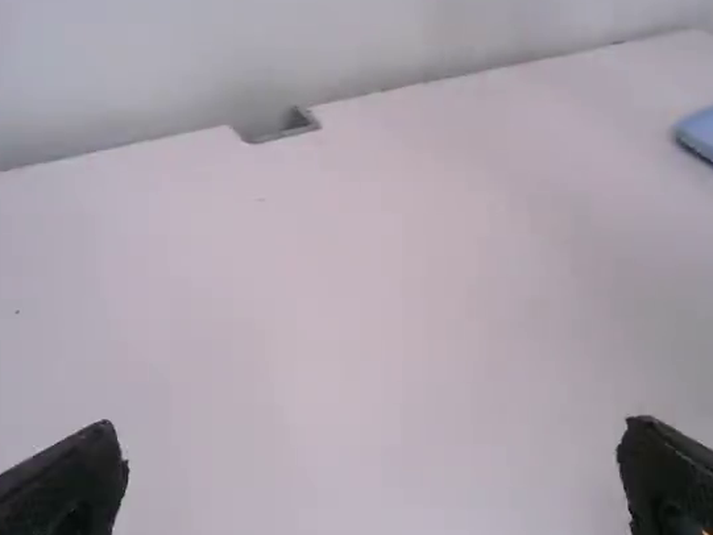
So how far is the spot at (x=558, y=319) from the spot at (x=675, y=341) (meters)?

Just about 0.077 meters.

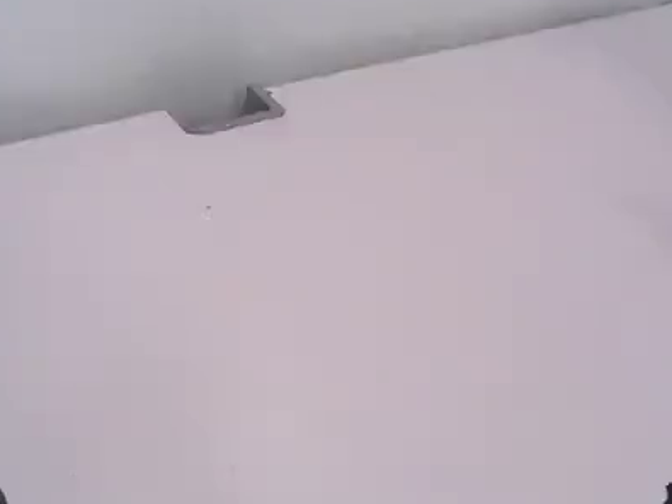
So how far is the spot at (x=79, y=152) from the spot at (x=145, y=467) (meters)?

Just about 0.188 meters.

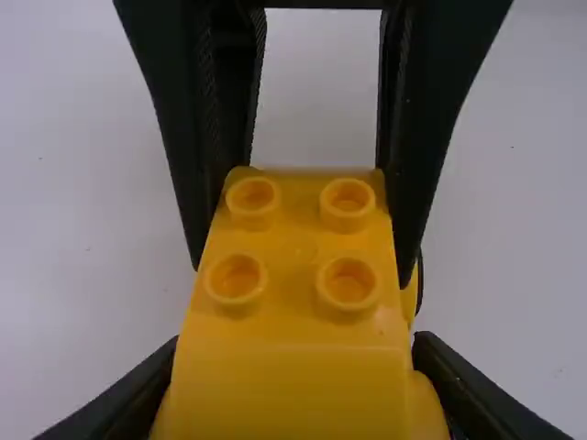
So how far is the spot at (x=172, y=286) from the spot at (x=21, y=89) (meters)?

Just about 0.177 meters.

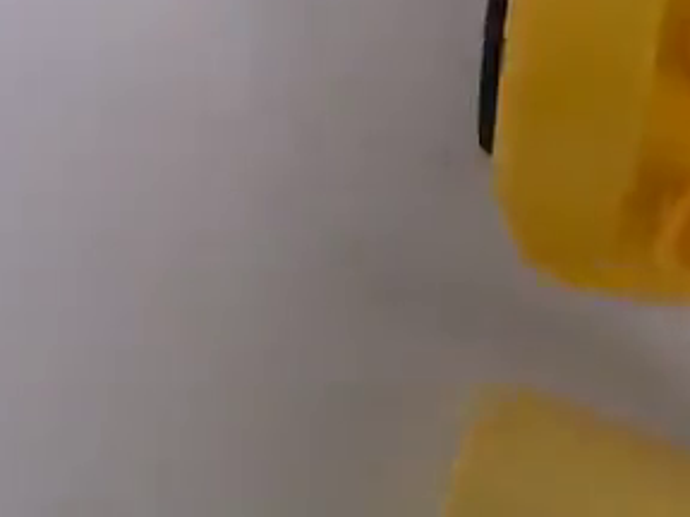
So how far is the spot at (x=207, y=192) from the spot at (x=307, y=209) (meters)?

Just about 0.012 meters.

